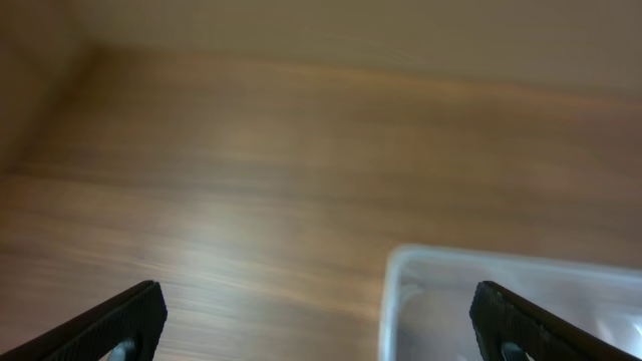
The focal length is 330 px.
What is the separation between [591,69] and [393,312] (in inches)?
17.63

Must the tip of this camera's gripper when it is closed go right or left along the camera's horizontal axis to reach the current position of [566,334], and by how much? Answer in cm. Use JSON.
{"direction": "right", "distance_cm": 4.9}

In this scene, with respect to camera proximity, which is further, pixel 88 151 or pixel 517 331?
pixel 88 151

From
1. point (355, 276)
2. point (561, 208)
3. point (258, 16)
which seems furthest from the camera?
point (258, 16)

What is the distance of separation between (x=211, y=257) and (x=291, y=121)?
0.742ft

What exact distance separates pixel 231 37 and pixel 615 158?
0.595m

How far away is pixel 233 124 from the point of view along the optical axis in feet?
1.640

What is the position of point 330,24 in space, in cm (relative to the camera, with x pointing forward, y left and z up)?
(47.7, -1.3, 23.0)

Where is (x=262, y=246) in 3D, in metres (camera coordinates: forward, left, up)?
(0.411, 0.075, -0.082)

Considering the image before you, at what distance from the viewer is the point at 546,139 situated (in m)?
0.462

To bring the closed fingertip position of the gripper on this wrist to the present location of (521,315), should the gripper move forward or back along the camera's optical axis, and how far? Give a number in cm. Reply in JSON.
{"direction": "back", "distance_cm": 2.2}

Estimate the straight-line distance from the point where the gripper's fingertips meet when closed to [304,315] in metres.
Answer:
0.302

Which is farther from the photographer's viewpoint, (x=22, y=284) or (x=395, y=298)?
(x=22, y=284)

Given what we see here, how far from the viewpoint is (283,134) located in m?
0.487

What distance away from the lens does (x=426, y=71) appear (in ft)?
1.711

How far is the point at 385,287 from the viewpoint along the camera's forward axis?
0.382 metres

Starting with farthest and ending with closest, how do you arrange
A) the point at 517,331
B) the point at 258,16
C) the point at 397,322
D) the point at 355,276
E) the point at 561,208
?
1. the point at 258,16
2. the point at 561,208
3. the point at 355,276
4. the point at 397,322
5. the point at 517,331

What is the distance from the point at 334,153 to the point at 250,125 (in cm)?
13.8

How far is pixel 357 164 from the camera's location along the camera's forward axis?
1.504ft

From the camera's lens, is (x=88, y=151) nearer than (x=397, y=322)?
No

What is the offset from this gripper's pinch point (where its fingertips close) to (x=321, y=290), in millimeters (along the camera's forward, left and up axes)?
(289, -1, -95)

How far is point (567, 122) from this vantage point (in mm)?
473

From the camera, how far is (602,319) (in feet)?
1.168

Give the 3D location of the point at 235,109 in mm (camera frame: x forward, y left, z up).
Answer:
(513, 136, 113)

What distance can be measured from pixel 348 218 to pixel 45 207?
42.2 cm

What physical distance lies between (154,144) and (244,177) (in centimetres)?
15.6

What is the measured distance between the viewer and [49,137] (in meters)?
0.505
